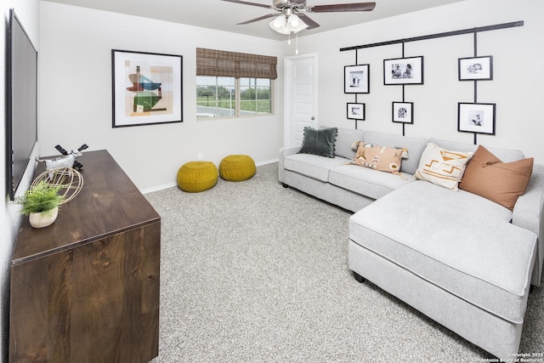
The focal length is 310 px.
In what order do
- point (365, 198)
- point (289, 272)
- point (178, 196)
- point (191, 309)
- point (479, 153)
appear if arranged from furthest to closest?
point (178, 196) → point (365, 198) → point (479, 153) → point (289, 272) → point (191, 309)

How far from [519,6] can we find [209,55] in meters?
3.79

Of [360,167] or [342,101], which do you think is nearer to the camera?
[360,167]

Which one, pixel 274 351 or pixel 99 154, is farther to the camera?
pixel 99 154

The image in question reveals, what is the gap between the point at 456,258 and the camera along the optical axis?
1742mm

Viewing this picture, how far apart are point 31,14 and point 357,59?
380 cm

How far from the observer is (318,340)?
1783 mm

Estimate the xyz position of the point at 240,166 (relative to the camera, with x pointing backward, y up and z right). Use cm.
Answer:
(-484, 24, -50)

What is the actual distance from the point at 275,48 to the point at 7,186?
16.8 ft

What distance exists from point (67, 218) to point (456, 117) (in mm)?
3856

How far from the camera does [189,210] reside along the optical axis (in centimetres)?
375

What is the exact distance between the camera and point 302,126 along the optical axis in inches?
224

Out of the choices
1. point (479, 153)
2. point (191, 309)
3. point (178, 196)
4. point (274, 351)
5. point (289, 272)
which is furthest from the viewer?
point (178, 196)

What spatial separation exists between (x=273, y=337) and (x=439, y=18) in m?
3.83

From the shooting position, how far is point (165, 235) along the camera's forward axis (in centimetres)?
310

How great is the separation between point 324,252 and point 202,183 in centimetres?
222

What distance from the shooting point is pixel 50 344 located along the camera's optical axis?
3.92ft

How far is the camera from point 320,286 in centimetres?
229

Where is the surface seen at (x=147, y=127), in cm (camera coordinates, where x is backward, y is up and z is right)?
(-429, 75, -175)

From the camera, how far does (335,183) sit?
3.76 meters

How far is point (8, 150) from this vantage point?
1.22 meters

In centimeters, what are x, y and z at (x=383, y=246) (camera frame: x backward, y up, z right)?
(-206, -44, 75)

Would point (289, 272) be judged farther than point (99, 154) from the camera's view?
No
